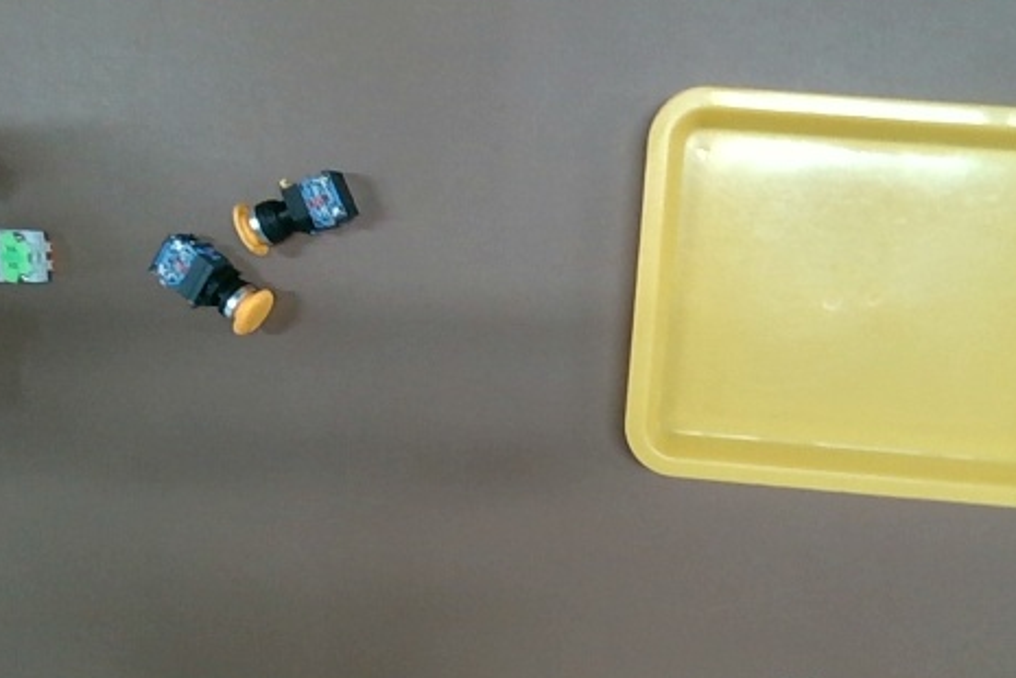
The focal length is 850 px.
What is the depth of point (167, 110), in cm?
59.8
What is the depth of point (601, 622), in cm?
66.2
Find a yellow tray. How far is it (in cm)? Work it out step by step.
Position in the image: (890, 294)
Edge pixels: (882, 492), (913, 104)
Apparent size = √((913 - 882)² + (492 - 104)²) = 389 px
True size ≈ 26.2 cm
Distance = focal length · true size / apparent size = 850 · 26.2 / 389 = 57.2 cm
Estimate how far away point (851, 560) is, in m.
0.635
